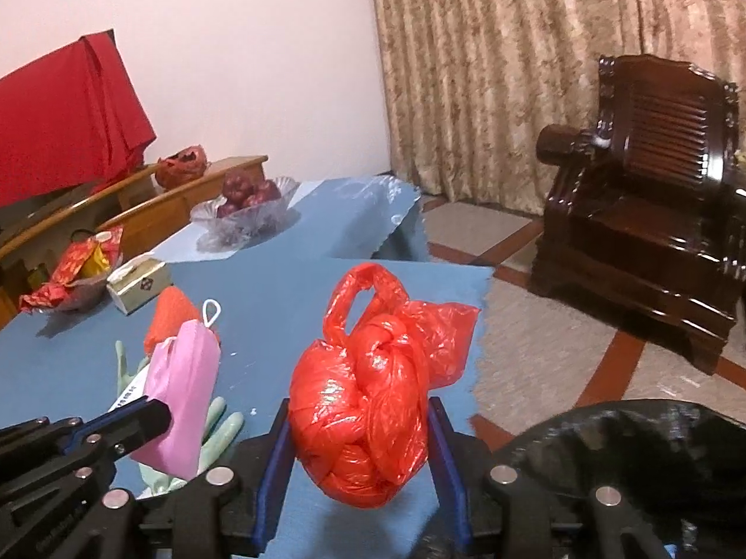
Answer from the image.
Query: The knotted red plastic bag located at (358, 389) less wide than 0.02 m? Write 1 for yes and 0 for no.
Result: 0
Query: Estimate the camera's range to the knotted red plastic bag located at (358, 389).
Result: Close to 108 mm.
